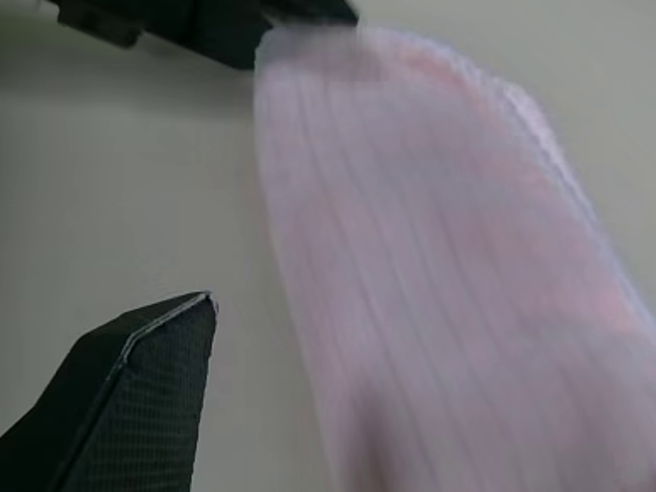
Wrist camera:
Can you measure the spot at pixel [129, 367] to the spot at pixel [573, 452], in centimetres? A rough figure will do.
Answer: About 12 cm, straight-line.
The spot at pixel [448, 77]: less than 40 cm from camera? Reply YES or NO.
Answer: YES
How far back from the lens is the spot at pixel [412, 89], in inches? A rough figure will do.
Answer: About 11 in.
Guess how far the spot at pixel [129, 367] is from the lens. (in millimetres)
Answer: 72 mm, roughly.
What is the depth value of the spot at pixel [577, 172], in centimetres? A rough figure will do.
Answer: It's about 25 cm away.
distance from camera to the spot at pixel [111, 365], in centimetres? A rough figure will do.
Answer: The camera is 7 cm from the spot at pixel [111, 365].
